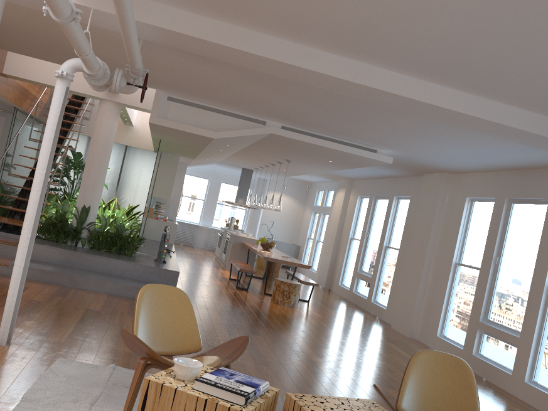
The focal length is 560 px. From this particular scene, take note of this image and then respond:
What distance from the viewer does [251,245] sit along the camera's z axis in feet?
40.5

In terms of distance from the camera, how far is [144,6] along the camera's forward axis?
13.7ft

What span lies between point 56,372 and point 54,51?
153 inches

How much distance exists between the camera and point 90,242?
322 inches

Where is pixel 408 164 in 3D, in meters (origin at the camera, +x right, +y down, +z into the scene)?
(2.17, -0.66, 8.92)

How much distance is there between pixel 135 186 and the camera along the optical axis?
41.3ft

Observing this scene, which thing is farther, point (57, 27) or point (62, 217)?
point (62, 217)

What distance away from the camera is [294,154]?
9.37m

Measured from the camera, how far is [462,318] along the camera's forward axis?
7.86 m

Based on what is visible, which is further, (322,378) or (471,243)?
(471,243)

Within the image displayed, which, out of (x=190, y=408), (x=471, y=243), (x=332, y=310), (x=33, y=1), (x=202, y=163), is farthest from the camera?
(x=202, y=163)

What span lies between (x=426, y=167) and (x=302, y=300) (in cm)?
345

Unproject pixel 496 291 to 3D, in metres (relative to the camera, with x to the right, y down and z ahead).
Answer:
(2.91, 1.13, 7.26)

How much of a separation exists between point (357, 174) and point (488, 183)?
4.39 m

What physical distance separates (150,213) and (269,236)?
17.9 ft

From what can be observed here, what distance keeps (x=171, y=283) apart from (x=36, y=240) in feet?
6.52

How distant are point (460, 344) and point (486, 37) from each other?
5369 millimetres

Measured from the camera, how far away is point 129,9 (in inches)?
126

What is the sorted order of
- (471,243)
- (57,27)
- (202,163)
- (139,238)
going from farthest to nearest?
(202,163) > (139,238) > (471,243) > (57,27)

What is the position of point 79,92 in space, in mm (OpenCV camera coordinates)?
(-2840, -1649, 8161)

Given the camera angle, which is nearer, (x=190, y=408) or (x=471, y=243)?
(x=190, y=408)

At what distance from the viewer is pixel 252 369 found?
5127 mm

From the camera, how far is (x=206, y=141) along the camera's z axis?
8007mm
